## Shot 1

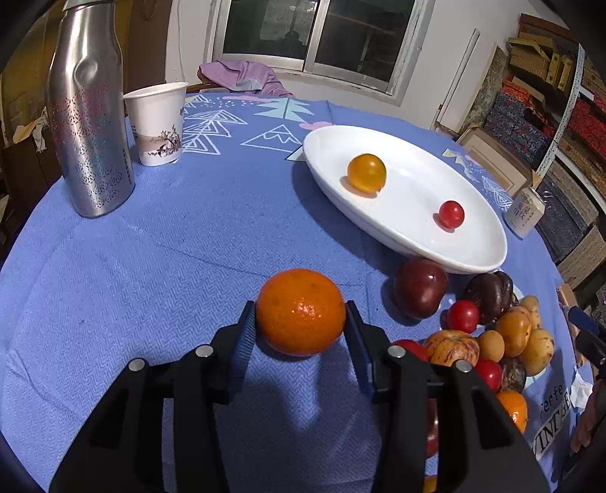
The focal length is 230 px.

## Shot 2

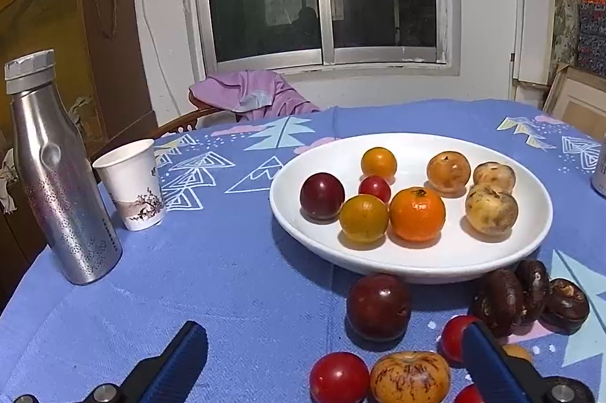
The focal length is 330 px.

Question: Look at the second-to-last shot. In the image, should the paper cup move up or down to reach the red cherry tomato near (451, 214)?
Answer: Down.

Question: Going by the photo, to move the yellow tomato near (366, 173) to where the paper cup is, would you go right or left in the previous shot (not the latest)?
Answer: Left.

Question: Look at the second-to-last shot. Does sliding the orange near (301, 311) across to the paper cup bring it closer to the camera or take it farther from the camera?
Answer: Farther.

